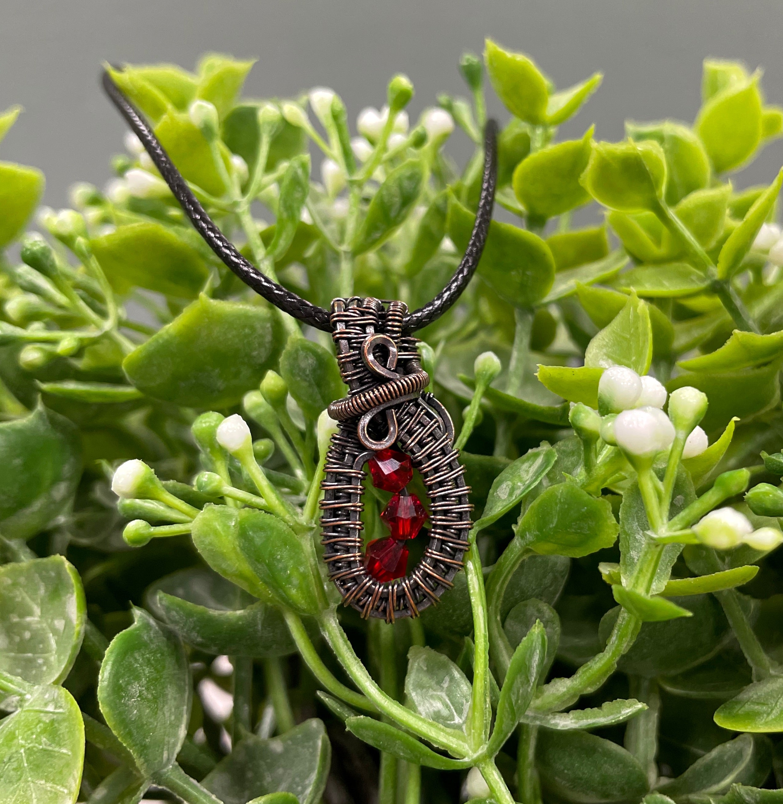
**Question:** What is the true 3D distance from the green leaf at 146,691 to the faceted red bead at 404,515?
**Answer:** 1.5 inches.

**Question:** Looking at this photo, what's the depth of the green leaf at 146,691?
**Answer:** 5.8 inches.

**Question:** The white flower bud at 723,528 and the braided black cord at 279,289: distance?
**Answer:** 2.9 inches.

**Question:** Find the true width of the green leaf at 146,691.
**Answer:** 0.4 inches.

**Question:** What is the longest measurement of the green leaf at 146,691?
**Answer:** 0.8 inches.

